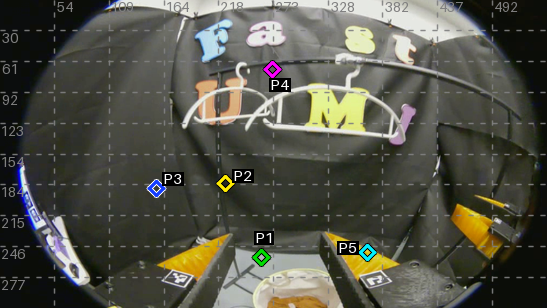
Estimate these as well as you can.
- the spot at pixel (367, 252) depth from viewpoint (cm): 9.3
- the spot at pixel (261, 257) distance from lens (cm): 104.2
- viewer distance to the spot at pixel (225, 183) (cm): 101.4
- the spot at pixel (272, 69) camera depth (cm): 80.4
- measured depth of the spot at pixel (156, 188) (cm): 82.4
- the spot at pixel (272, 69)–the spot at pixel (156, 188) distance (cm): 98.0
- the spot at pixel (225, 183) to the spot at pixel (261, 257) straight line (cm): 67.5
